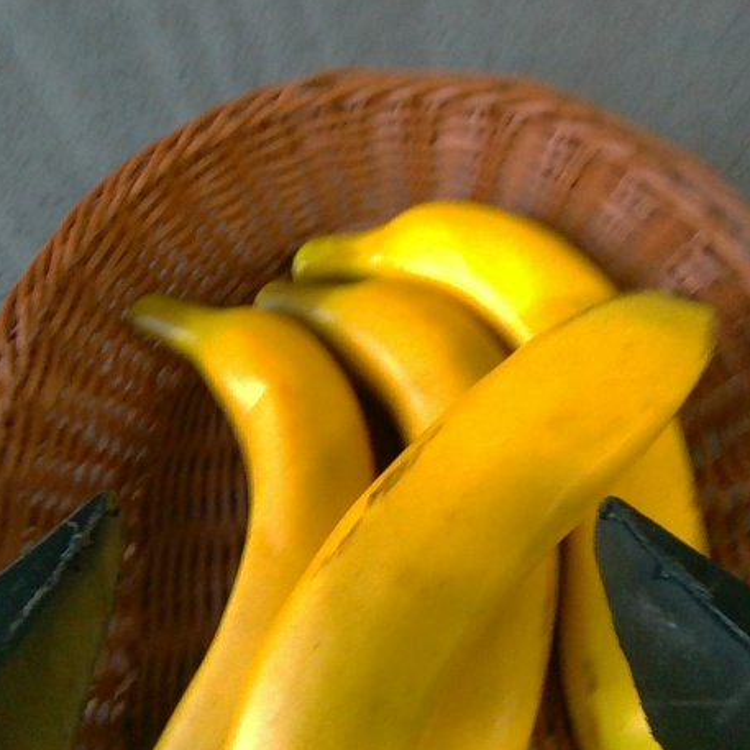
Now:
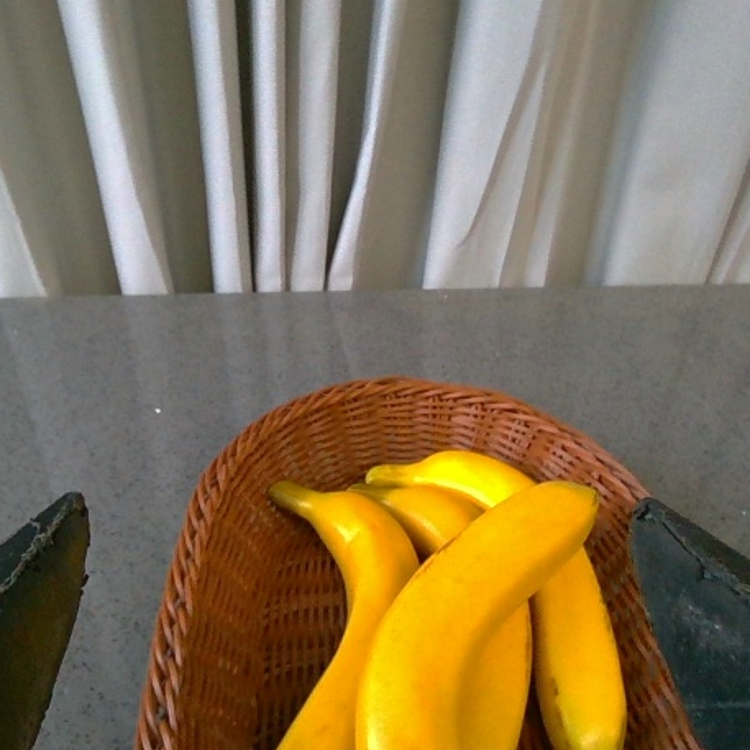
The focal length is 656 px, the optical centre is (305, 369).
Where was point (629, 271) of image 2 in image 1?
out of view
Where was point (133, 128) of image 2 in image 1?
out of view
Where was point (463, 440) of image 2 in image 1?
[460, 175]
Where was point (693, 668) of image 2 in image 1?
on the gripper
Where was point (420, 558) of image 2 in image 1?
[380, 406]
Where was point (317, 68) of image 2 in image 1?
out of view
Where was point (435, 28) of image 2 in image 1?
out of view
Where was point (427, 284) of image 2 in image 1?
out of view
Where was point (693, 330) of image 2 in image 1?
out of view
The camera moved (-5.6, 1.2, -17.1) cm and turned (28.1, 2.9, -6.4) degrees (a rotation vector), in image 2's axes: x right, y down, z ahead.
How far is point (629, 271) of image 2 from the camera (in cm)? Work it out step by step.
Match in image 1: out of view, so can't triangulate
Depth ≈ 68.1 cm
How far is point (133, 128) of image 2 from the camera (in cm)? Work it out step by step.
Match in image 1: out of view, so can't triangulate
Depth ≈ 59.8 cm
